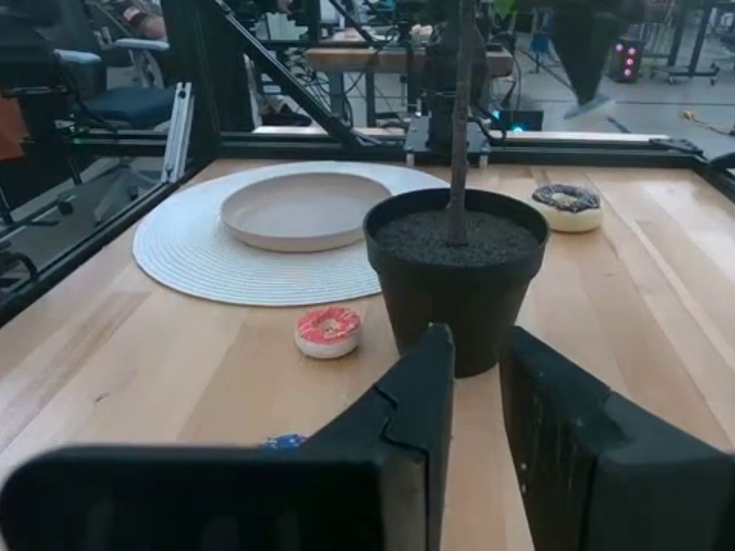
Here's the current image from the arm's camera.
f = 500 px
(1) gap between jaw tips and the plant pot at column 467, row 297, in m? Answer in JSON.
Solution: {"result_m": 0.182}
